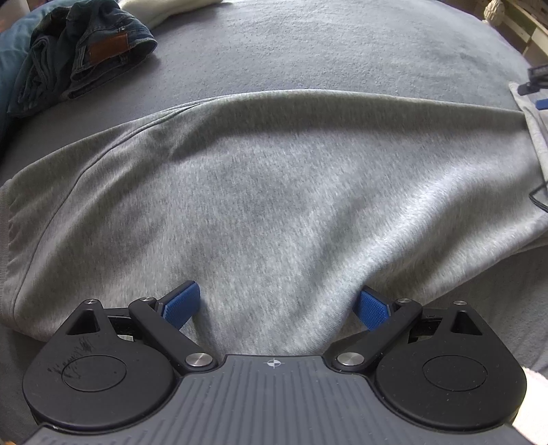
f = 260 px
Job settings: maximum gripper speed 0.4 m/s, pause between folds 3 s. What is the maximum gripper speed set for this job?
0.4 m/s
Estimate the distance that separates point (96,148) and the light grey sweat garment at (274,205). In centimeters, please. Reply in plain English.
Going straight from point (96,148) to the light grey sweat garment at (274,205) covers 18.6 centimeters.
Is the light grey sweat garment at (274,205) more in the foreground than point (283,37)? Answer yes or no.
yes
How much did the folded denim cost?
The photo can't show what the denim cost.
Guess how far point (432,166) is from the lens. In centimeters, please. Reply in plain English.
Measured from the camera, point (432,166) is 20.2 centimeters away.
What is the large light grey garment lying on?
It is lying on a darker grey cloth surface.
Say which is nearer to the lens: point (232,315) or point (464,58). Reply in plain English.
Depth-wise, of point (232,315) and point (464,58), the nearer is point (232,315).
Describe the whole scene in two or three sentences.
A light grey fabric garment is spread out across a darker grey cloth surface, with folded dark blue denim in the top left corner. Two black gripper fingers with blue pads reach in from the bottom edge. Parts of other pale items show at the edges of the view.
